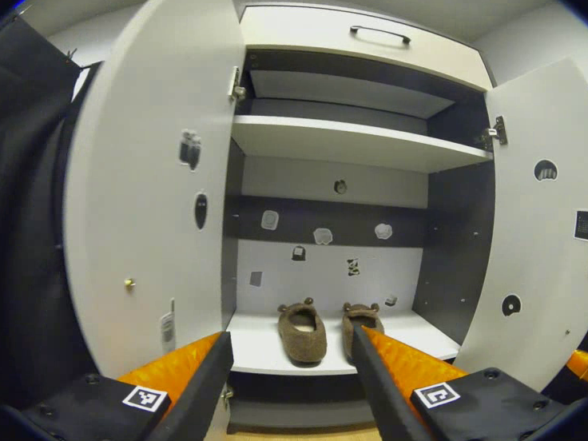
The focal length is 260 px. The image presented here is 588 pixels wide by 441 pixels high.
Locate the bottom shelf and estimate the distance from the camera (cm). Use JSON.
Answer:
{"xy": [259, 350], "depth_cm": 44.5}

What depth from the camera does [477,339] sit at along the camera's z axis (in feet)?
1.121

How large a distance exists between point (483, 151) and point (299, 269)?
52.6cm

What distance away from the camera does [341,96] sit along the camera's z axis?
55.2 cm

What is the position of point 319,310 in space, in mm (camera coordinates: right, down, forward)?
(68, 273, 644)

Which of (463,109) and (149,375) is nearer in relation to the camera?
(149,375)

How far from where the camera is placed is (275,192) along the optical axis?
2.039 ft

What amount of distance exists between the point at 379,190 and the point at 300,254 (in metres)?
0.279

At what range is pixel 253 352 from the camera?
0.432m

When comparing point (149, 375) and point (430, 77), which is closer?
point (149, 375)

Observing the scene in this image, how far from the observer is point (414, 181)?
0.646m

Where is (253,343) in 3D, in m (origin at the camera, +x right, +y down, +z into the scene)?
(-0.082, 0.289, 0.466)

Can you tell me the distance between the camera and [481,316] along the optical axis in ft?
1.160

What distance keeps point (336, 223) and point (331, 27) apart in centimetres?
50.9

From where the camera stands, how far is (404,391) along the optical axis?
7.5cm

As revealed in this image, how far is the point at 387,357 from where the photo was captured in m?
0.107

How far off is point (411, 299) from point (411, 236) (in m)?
0.212

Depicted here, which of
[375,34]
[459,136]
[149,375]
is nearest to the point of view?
[149,375]
